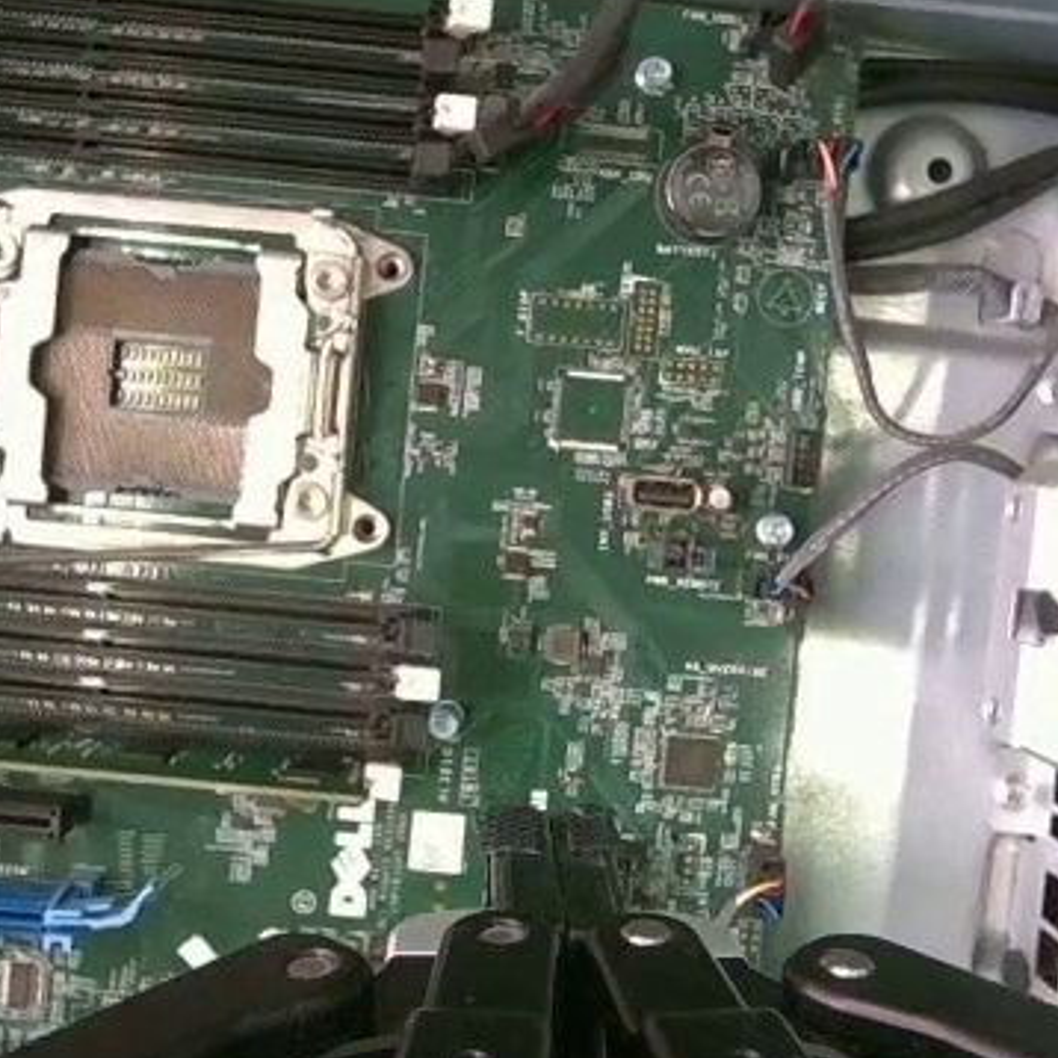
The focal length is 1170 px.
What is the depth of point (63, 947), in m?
0.25
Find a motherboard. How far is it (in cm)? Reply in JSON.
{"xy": [128, 512], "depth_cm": 24.9}
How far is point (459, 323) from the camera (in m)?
0.25
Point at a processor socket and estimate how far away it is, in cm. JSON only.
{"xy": [155, 350], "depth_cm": 24.9}
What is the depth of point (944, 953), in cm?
27.3
